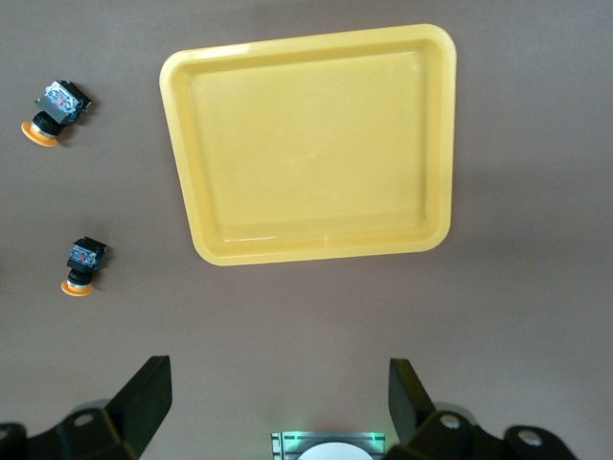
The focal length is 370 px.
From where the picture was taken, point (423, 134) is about 457 mm away.
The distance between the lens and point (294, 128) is 459 mm.
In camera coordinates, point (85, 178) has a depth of 493 mm.
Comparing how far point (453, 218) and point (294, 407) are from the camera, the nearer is point (453, 218).
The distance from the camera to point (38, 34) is 434 mm.
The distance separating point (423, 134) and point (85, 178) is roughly 446 mm.
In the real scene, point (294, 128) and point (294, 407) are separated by 452 mm, point to point.
